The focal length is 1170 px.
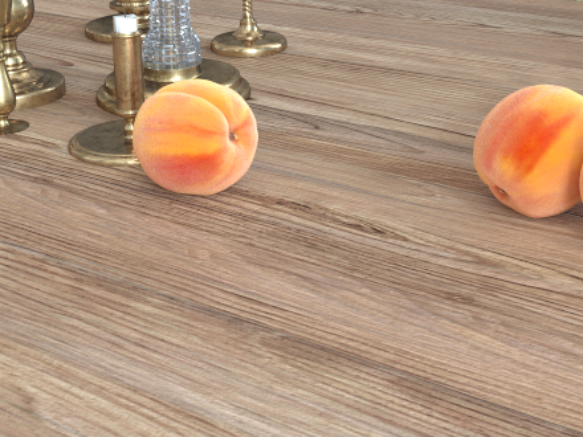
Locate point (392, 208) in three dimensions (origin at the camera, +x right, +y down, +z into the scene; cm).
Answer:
(7, -1, 81)

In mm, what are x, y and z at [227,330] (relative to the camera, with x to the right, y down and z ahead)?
(-35, 59, 649)

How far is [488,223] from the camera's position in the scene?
2.56ft

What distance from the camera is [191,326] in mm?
654

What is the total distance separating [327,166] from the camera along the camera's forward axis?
885 mm

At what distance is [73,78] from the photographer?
112 cm

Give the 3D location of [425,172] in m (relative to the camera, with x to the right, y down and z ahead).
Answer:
(0.10, -0.03, 0.87)

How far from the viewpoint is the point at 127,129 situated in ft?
3.04

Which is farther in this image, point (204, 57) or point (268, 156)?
point (204, 57)

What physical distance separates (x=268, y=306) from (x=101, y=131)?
326 mm

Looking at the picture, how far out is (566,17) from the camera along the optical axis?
50.5 inches

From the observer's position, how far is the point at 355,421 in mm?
567

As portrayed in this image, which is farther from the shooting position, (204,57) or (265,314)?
(204,57)

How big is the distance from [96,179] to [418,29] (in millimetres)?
512

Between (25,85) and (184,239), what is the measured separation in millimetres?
351

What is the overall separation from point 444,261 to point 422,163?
0.56 feet

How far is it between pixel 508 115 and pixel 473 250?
0.30ft

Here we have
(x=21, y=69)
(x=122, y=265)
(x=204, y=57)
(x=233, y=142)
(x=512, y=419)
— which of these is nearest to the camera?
(x=512, y=419)

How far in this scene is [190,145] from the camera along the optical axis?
2.61ft

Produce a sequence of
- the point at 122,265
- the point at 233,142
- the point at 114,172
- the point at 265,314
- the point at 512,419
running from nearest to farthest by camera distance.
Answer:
the point at 512,419, the point at 265,314, the point at 122,265, the point at 233,142, the point at 114,172

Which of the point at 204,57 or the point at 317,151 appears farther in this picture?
the point at 204,57

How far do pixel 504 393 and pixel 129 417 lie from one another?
180mm

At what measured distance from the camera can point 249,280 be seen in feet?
2.32
